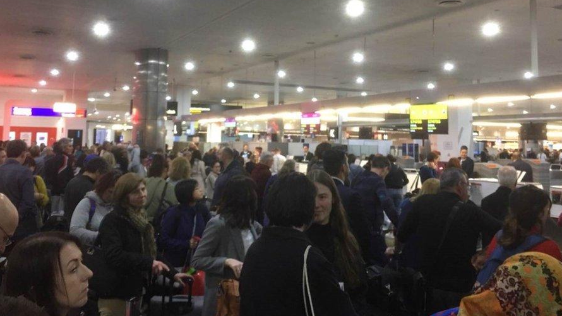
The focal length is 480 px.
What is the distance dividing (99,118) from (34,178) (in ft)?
122

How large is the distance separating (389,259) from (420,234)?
2.63 ft

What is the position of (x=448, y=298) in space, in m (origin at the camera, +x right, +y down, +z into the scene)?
(1.21, 1.01, 3.48)

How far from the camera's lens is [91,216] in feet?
12.6

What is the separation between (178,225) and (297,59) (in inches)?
411

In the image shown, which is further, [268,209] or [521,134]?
[521,134]

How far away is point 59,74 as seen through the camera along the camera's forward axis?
17.0 m

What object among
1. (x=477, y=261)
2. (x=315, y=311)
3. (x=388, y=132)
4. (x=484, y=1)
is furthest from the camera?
(x=388, y=132)

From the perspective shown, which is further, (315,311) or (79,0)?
(79,0)

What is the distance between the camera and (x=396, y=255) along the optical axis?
14.9 ft

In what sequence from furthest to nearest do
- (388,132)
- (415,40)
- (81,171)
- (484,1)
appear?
(388,132), (415,40), (484,1), (81,171)

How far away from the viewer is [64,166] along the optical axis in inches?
296

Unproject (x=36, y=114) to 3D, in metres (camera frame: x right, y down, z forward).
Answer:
(-10.26, -1.83, 19.99)

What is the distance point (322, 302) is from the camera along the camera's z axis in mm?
1795

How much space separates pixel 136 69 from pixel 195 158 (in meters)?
4.58

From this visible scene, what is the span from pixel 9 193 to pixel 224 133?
961 inches

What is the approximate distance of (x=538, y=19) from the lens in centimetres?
926

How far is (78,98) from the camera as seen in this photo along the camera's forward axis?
2191 cm

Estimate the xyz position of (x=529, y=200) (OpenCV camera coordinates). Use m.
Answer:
(1.44, 0.24, 2.80)

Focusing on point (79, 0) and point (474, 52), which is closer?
point (79, 0)

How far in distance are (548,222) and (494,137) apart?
33.6m

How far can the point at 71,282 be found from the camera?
4.88 ft

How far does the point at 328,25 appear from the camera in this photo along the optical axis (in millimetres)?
9689
